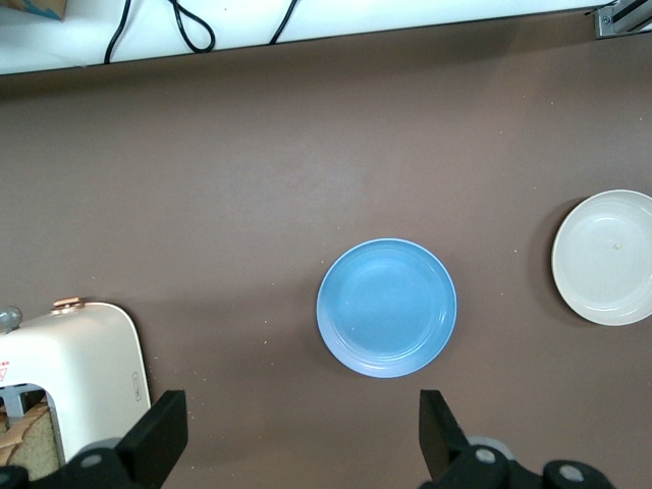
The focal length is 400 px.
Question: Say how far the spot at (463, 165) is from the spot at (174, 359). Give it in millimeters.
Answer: Around 501 mm.

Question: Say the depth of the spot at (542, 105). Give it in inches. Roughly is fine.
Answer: Around 23 in.

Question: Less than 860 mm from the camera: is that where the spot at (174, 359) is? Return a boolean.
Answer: True

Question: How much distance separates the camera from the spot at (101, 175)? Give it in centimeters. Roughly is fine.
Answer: Around 55 cm.

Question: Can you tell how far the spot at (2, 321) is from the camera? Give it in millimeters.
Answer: Around 404 mm.

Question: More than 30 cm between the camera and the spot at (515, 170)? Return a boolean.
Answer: True

